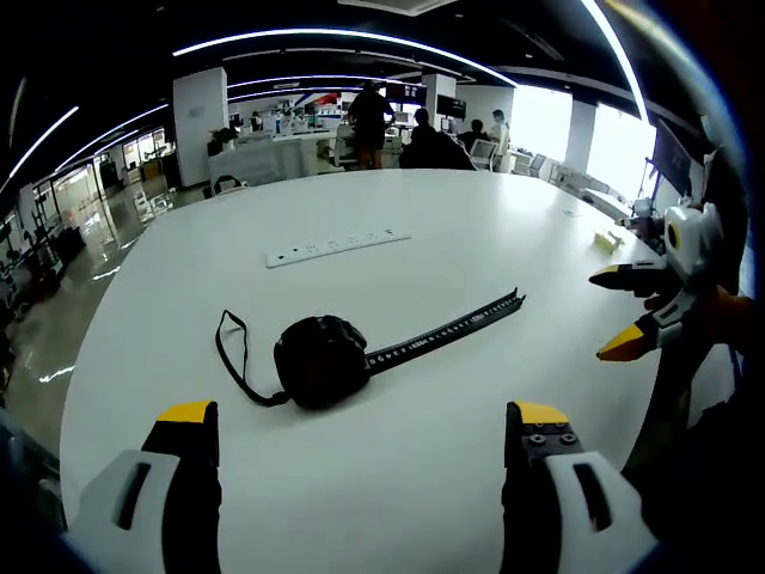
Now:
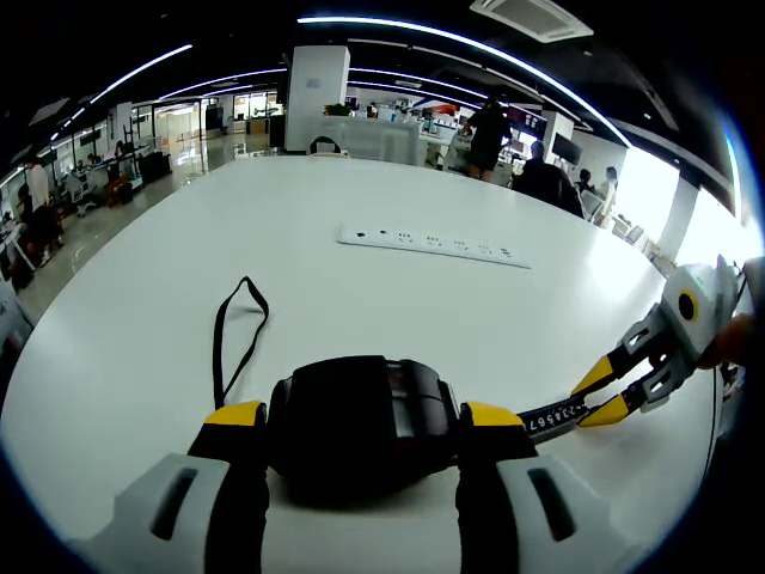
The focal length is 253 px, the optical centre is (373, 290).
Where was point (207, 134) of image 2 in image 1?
[106, 193]
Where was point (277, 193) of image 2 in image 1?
[207, 241]
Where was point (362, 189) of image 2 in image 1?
[270, 216]
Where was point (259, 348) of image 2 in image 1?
[250, 348]
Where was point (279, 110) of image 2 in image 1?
[168, 148]
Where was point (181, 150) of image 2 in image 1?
[85, 218]
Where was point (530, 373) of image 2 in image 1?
[417, 308]
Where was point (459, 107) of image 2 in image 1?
[340, 93]
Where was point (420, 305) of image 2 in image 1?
[334, 290]
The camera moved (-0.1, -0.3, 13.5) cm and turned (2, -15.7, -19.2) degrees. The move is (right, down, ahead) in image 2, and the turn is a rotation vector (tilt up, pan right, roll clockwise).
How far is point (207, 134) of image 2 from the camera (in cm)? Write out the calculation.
Same point in image 1: (106, 193)
Lens distortion: too large to triangulate
Depth by eye: about 411.7 cm
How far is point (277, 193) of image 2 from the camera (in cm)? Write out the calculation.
Same point in image 1: (207, 241)
Lens distortion: too large to triangulate
Depth by eye: about 43.7 cm
